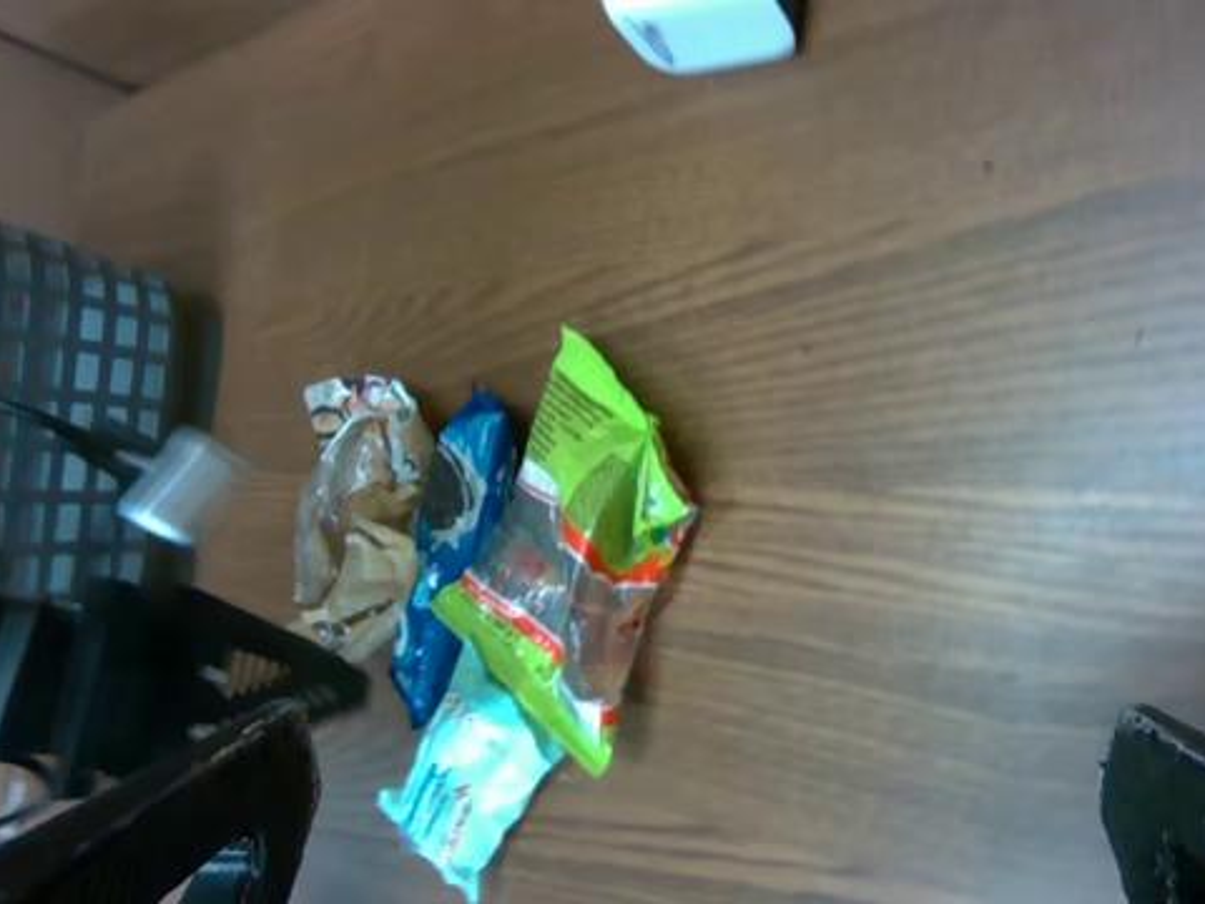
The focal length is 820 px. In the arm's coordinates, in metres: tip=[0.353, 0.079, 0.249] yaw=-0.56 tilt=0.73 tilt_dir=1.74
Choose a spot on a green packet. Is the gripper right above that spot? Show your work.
Green packet: at (548, 603)
Where the gripper would land: (1054, 592)
Offset right in the picture ≈ -0.239 m
Offset up in the picture ≈ -0.015 m
Picture right, in the arm's axes = (cos(yaw), sin(yaw)) = (cos(-0.56), sin(-0.56)) = (0.847, -0.531)
Picture up, in the arm's axes = (-sin(yaw), cos(yaw)) = (0.531, 0.847)
Move = offset right * picture right + offset up * picture up = -0.239 * (0.847, -0.531) + (-0.015) * (0.531, 0.847) = (-0.210, 0.114) m
New position = tip + move = (0.353, 0.079) + (-0.210, 0.114) = (0.143, 0.193) m
Length of the move = sqrt((-0.210)^2 + 0.114^2) = 0.239 m
Lined up (within 0.02 m)? 0.239 >= 0.02, so no
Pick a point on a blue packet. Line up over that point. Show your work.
Blue packet: at (470, 475)
Where the gripper would land: (1054, 592)
Offset right in the picture ≈ -0.296 m
Offset up in the picture ≈ 0.052 m
Picture right, in the arm's axes = (cos(yaw), sin(yaw)) = (cos(-0.56), sin(-0.56)) = (0.847, -0.531)
Picture up, in the arm's axes = (-sin(yaw), cos(yaw)) = (0.531, 0.847)
Move = offset right * picture right + offset up * picture up = -0.296 * (0.847, -0.531) + 0.052 * (0.531, 0.847) = (-0.223, 0.201) m
New position = tip + move = (0.353, 0.079) + (-0.223, 0.201) = (0.130, 0.280) m
Length of the move = sqrt((-0.223)^2 + 0.201^2) = 0.300 m
Lined up before the move (within 0.02 m)? 0.300 >= 0.02, so no
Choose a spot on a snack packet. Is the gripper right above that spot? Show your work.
Snack packet: at (488, 757)
Where the gripper would land: (1054, 592)
Offset right in the picture ≈ -0.279 m
Offset up in the picture ≈ -0.098 m
Picture right, in the arm's axes = (cos(yaw), sin(yaw)) = (cos(-0.56), sin(-0.56)) = (0.847, -0.531)
Picture up, in the arm's axes = (-sin(yaw), cos(yaw)) = (0.531, 0.847)
Move = offset right * picture right + offset up * picture up = -0.279 * (0.847, -0.531) + (-0.098) * (0.531, 0.847) = (-0.288, 0.065) m
New position = tip + move = (0.353, 0.079) + (-0.288, 0.065) = (0.065, 0.144) m
Length of the move = sqrt((-0.288)^2 + 0.065^2) = 0.295 m
Lined up (within 0.02 m)? 0.295 >= 0.02, so no
